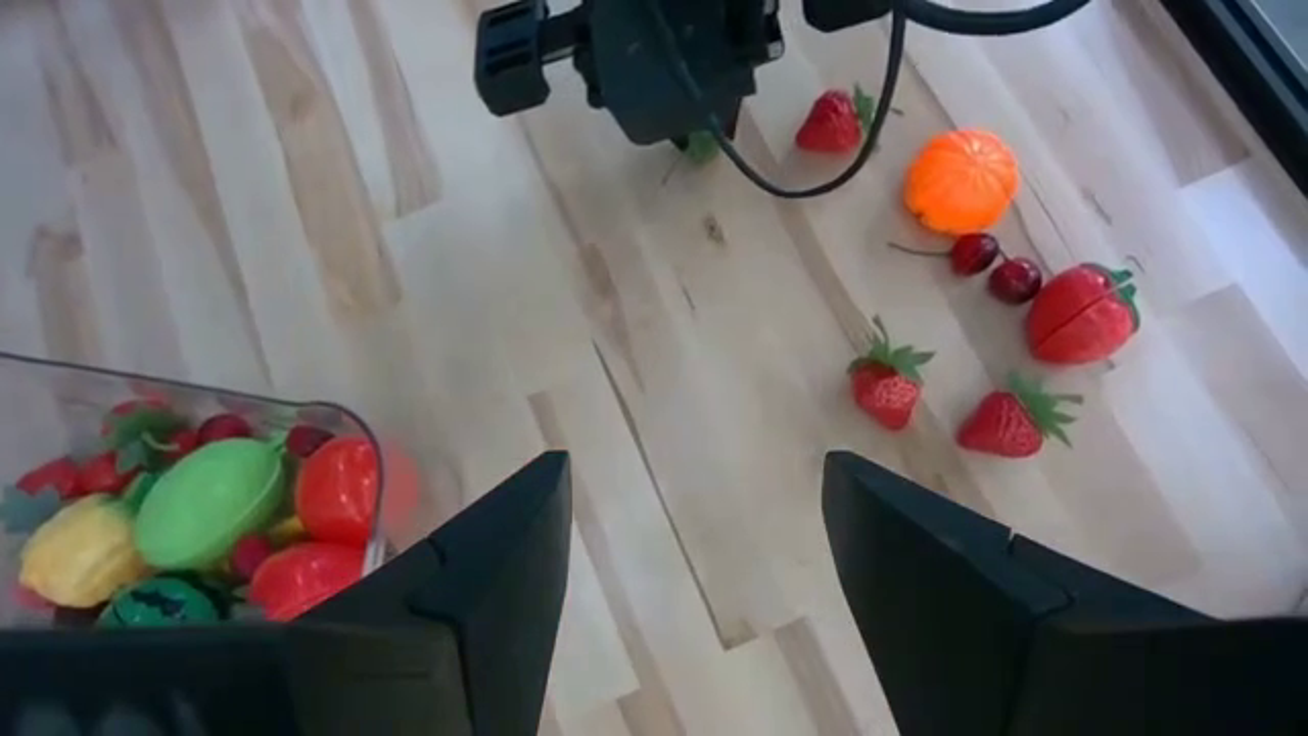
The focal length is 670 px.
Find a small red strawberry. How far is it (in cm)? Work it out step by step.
Position in the image: (838, 121)
Endpoints: (811, 109), (862, 134)
Apparent size = √((862 − 811)² + (134 − 109)²) = 57 px
Physical size ≈ 3.0 cm
Depth = focal length × physical size ÷ apparent size = 670 × 3.0 ÷ 57 = 35.3 cm
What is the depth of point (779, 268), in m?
0.36
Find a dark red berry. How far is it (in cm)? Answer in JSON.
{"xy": [973, 252], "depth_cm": 33.2}
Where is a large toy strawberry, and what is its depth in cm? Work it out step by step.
Position in the image: (1084, 317)
Endpoints: (1083, 264), (1083, 362)
Apparent size = 362 − 264 = 98 px
Physical size ≈ 4.5 cm
Depth = focal length × physical size ÷ apparent size = 670 × 4.5 ÷ 98 = 30.8 cm
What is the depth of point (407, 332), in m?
0.37
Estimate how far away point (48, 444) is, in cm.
37.9
